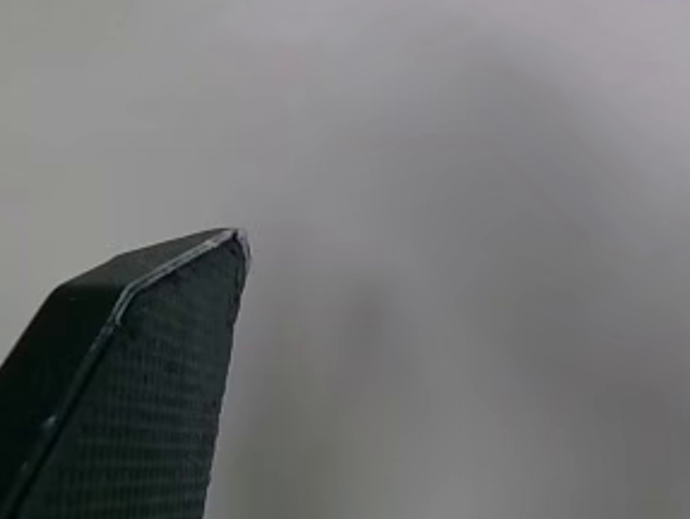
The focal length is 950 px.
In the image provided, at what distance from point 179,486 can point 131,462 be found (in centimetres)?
1.1

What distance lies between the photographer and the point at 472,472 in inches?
5.08

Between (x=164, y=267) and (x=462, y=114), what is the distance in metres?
0.09

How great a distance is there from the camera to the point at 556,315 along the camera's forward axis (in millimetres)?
141

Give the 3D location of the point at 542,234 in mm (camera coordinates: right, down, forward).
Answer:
(32, -4, 148)

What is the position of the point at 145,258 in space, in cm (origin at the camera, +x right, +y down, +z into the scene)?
(-1.8, 0.0, 8.8)

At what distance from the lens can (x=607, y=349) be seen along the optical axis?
137 mm

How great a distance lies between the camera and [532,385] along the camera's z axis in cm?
13.5

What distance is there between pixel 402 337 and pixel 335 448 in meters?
0.02

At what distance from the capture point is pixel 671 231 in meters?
0.15

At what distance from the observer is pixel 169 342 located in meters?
0.08

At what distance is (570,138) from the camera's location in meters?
0.16

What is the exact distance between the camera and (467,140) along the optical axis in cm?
15.6

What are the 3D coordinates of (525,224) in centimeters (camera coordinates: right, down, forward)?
(2.9, -0.6, 14.9)

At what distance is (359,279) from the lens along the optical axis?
5.59 inches

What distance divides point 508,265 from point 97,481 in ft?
0.29
